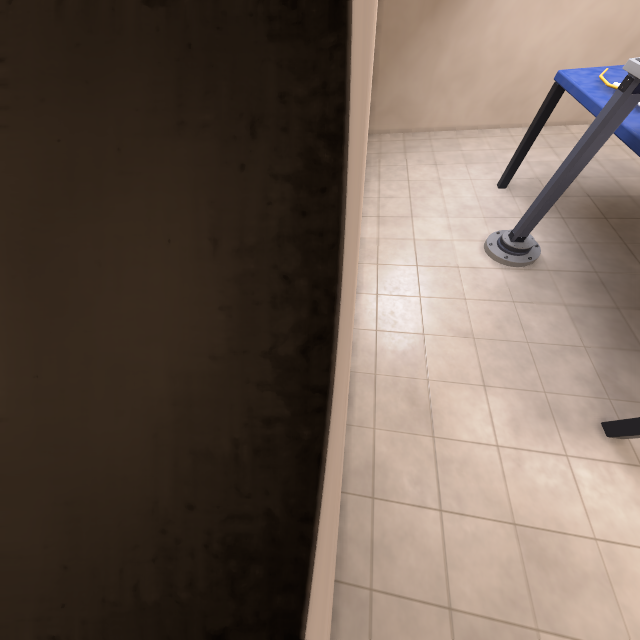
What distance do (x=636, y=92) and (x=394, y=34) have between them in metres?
2.343

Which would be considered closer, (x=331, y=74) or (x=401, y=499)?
(x=331, y=74)

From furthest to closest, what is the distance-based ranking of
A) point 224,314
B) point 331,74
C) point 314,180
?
1. point 331,74
2. point 314,180
3. point 224,314

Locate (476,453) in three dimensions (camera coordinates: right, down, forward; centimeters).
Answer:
(77.4, 66.0, 113.0)

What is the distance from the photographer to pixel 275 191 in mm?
161

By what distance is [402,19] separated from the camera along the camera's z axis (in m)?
2.182

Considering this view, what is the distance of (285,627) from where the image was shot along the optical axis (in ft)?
1.018

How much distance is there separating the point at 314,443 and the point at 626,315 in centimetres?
216.1

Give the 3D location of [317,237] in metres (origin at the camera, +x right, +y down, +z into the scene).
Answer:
(-0.004, -0.119, 0.330)

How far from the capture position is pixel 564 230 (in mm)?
1827

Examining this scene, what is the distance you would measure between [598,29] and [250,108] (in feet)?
13.485

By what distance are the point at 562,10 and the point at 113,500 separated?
4.061 m

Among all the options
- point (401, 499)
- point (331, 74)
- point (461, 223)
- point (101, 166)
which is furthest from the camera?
point (461, 223)

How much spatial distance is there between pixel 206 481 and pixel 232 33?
199 mm

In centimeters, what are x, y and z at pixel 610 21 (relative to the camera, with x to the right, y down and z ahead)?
(259.0, -266.2, 203.7)

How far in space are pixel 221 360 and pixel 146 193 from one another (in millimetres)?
71

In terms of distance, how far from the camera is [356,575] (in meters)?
0.953

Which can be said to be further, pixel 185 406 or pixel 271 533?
pixel 271 533

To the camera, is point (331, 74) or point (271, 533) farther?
point (331, 74)

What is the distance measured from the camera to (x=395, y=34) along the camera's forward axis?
7.426 ft

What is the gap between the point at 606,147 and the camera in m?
2.357

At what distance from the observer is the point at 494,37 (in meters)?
2.197

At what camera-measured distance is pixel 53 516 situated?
0.163ft
